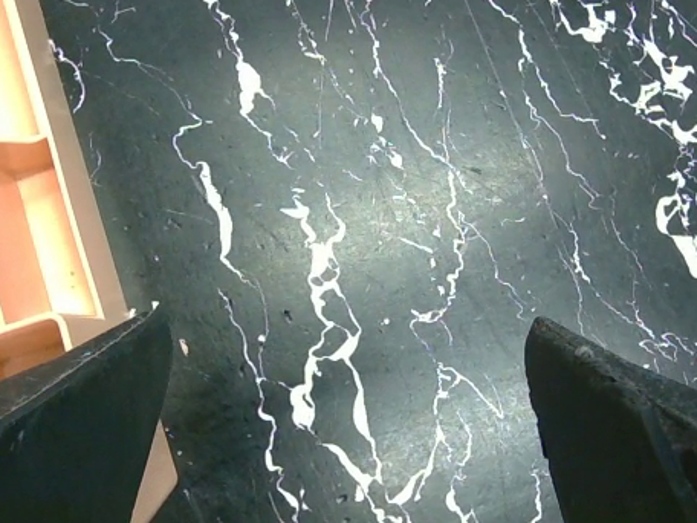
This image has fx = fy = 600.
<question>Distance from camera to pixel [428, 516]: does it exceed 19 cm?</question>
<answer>Yes.</answer>
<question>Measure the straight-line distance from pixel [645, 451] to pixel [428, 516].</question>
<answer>Looks like 22.2 cm.</answer>
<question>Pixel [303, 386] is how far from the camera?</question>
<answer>Depth: 29.0 cm.</answer>
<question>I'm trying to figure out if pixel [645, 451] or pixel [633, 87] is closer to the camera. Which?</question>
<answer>It looks like pixel [645, 451] is nearer.</answer>
